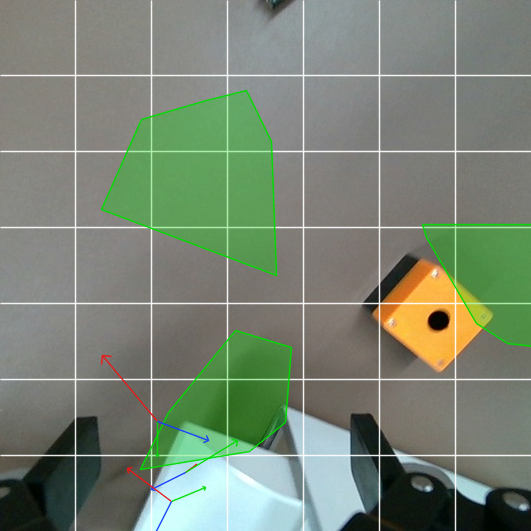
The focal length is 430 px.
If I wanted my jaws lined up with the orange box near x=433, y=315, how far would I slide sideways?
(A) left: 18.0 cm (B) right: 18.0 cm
(B) right: 18.0 cm
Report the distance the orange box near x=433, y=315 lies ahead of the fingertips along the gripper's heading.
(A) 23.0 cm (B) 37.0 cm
(A) 23.0 cm
